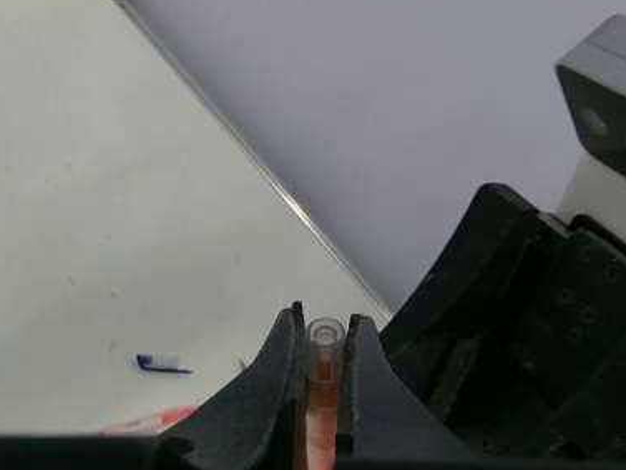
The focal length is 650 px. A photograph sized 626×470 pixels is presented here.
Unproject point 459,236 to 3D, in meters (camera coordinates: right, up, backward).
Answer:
(0.048, -0.001, -0.211)

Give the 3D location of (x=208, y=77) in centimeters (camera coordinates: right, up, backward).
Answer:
(-13.0, 19.8, -83.5)

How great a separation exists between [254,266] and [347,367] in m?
0.585

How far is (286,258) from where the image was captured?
72.8cm

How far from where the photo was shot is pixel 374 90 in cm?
73.6

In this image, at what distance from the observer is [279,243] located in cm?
73.4

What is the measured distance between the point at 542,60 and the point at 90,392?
513 millimetres

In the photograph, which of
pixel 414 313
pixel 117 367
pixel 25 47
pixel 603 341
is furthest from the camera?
pixel 25 47

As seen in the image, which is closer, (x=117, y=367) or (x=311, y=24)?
(x=117, y=367)

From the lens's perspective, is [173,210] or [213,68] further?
[213,68]

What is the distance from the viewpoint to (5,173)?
22.40 inches

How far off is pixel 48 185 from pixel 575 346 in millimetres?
512

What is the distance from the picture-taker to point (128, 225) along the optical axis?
24.40 inches

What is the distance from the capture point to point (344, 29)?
724mm

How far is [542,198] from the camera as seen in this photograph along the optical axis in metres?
0.691

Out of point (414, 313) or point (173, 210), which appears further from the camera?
point (173, 210)

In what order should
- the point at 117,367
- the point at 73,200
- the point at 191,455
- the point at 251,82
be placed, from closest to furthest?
1. the point at 191,455
2. the point at 117,367
3. the point at 73,200
4. the point at 251,82

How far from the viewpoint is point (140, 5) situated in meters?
0.839

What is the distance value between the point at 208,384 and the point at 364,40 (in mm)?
402

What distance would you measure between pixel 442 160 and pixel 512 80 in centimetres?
11.8

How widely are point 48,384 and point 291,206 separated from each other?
0.365 m

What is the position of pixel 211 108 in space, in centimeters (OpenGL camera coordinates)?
(-11.9, 15.0, -79.1)

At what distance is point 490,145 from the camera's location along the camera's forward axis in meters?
0.695
